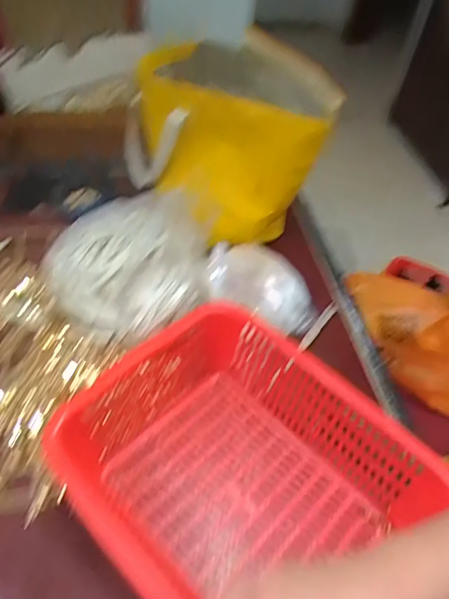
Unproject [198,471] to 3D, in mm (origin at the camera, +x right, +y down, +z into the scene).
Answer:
(-33, 221, 612)

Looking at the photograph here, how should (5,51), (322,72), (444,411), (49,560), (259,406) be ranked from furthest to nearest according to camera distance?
1. (5,51)
2. (444,411)
3. (322,72)
4. (259,406)
5. (49,560)

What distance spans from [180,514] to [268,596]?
0.31 metres

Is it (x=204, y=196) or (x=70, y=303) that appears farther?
(x=204, y=196)

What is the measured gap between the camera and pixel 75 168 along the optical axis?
3.597 feet

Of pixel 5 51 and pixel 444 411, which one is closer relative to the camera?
pixel 444 411

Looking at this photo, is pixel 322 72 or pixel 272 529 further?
pixel 322 72

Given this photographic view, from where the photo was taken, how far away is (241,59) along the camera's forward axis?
83.2cm

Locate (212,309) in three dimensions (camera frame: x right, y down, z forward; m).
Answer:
(-0.016, 0.014, 0.639)

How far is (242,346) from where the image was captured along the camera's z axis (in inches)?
26.11

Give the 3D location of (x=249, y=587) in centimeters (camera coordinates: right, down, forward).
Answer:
(1.5, 17.5, 29.0)

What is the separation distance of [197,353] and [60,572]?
0.987 feet

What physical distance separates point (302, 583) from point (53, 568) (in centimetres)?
36.7

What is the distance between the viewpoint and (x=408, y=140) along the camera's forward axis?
6.081 ft

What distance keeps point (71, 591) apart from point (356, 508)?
1.131ft

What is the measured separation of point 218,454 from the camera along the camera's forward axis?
2.084 ft

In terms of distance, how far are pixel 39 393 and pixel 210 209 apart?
425 mm

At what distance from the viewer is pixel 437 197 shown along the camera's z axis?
84.36 inches

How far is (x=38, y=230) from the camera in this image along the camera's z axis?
0.90 metres

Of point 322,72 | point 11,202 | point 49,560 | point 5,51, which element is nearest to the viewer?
point 49,560

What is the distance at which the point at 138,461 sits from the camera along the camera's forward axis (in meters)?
0.61

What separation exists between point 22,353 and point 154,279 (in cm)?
22.9

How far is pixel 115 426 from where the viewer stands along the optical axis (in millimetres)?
611
